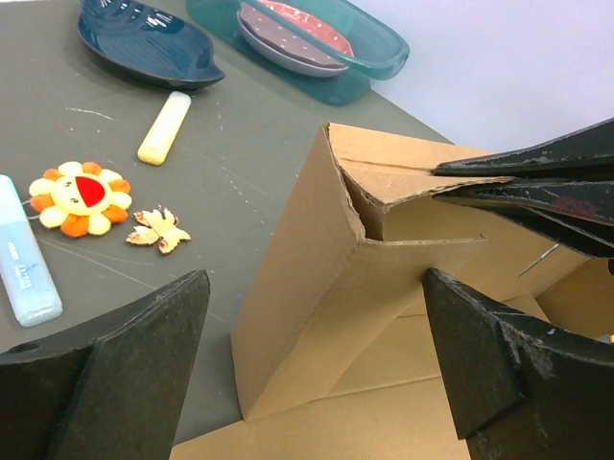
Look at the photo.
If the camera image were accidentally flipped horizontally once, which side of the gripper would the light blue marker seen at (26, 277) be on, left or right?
right

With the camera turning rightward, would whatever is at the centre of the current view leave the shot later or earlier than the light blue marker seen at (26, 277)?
later

